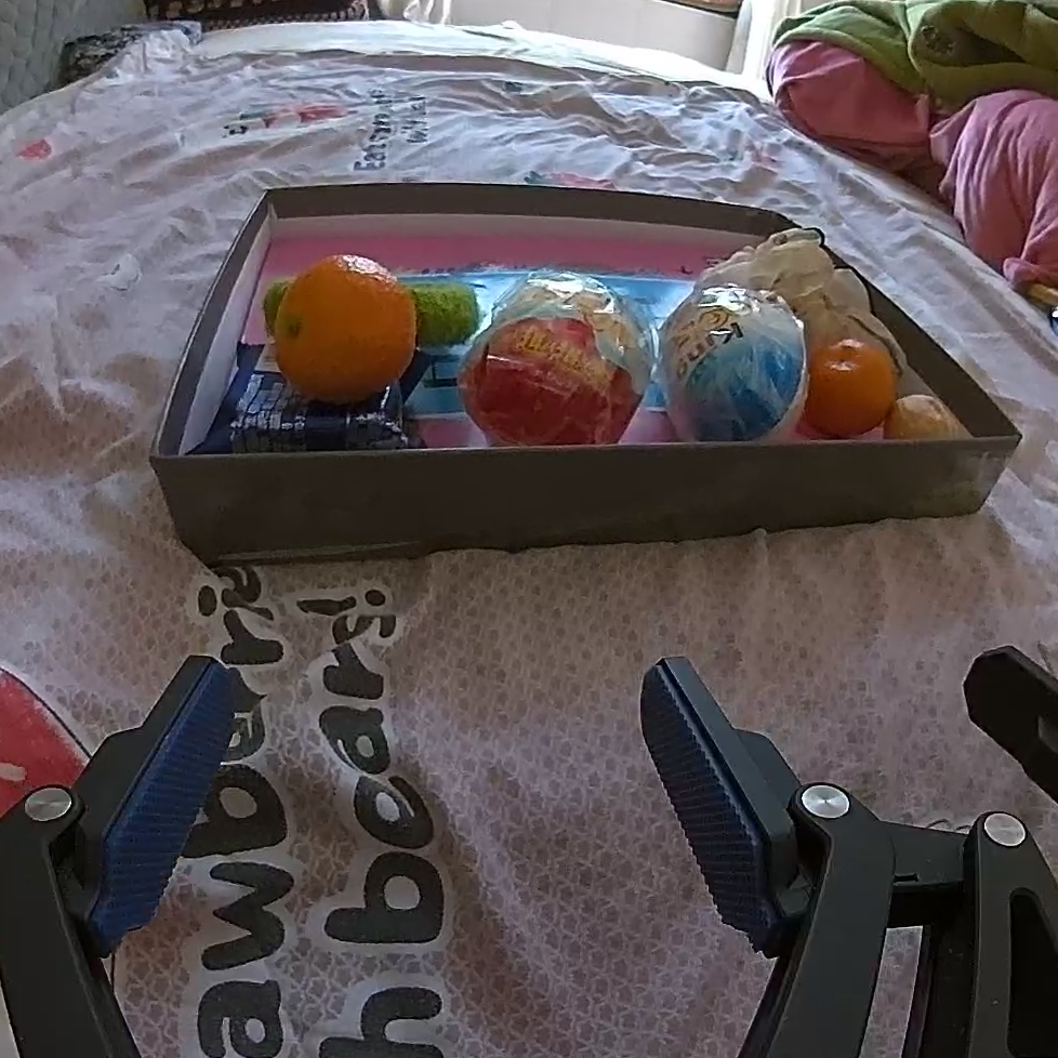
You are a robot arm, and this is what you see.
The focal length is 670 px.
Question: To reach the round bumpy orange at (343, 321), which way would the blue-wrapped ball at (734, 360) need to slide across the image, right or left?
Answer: left

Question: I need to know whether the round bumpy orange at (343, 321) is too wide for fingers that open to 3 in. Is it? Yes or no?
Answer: no

